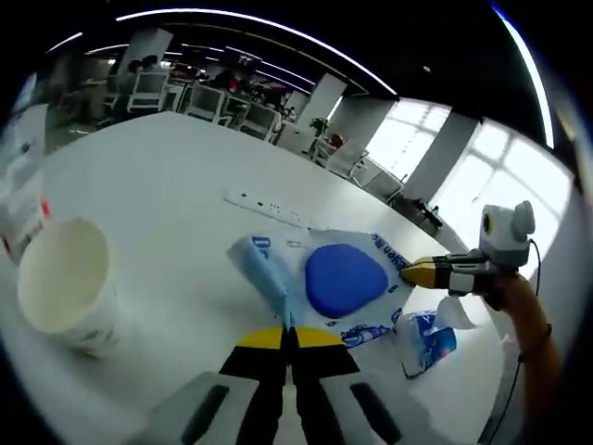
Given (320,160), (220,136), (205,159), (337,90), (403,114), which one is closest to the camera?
(205,159)

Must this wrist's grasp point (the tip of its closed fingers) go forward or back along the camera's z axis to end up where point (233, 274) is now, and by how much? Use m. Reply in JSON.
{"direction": "forward", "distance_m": 0.021}

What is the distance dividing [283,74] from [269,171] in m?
5.303

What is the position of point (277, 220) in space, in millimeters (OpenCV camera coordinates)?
(-19, -18, 241)

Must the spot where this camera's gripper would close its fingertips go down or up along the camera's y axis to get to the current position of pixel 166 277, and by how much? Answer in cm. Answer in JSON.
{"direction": "up", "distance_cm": 2.1}

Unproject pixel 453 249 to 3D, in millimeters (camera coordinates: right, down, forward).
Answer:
(1835, 168, 1664)

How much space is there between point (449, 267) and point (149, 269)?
302 mm

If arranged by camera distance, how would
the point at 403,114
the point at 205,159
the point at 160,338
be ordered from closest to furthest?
1. the point at 160,338
2. the point at 205,159
3. the point at 403,114

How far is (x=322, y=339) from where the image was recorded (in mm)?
93

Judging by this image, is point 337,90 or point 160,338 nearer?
point 160,338

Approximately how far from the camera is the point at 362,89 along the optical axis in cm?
386.5

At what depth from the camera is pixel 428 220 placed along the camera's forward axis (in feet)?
5.956

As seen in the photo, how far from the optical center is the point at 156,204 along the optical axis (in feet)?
0.510

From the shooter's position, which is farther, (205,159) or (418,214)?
(418,214)

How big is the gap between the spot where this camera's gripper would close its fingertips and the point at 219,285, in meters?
0.054

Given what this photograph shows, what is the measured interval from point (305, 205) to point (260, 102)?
2497 mm

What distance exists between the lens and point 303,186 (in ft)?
1.295

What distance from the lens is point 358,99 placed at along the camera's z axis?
4.442m

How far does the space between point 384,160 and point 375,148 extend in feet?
1.690

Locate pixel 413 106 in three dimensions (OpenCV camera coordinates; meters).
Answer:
(2.501, -2.669, 2.790)

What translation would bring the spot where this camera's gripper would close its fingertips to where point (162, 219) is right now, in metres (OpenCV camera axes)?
(-0.115, -0.065, 0.023)

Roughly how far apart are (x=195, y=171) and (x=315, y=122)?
3442 mm

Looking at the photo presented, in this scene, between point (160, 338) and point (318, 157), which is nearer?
point (160, 338)

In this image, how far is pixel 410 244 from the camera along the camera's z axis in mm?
508

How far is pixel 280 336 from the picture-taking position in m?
0.096

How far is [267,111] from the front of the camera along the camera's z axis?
215.9cm

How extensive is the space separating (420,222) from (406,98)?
3.272 metres
